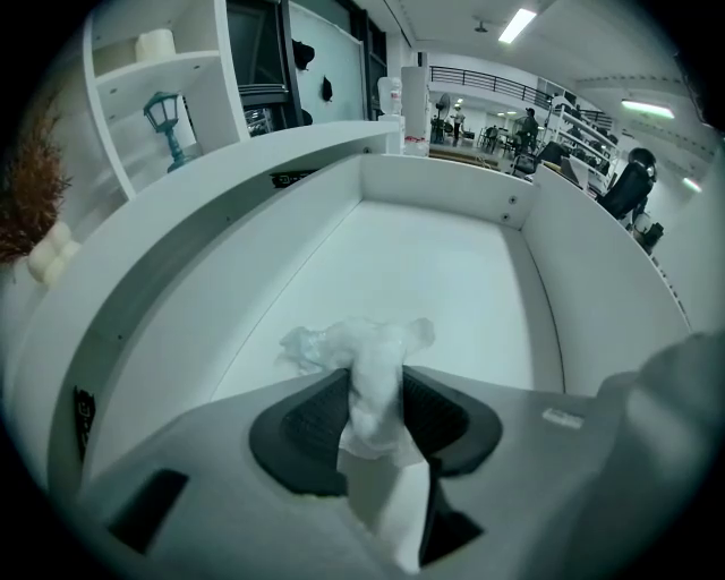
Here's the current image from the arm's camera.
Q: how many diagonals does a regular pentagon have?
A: a regular pentagon has five diagonals.
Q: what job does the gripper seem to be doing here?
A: moving crumpled white material at an open drawer
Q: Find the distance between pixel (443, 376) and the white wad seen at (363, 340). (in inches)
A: 2.1 inches
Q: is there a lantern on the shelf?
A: yes, a teal lantern-shaped ornament is standing on the white shelf.
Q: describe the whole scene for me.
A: a gripper with black fingers is holding something white and crumpled over an open, otherwise empty white drawer. white shelves with a few ornaments are on the left, with a reddish-brown plant-like decoration nearby. behind it is a large room with ceiling lights, a railing, black chairs and a water dispenser.
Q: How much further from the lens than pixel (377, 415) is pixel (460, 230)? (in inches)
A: 5.1 inches
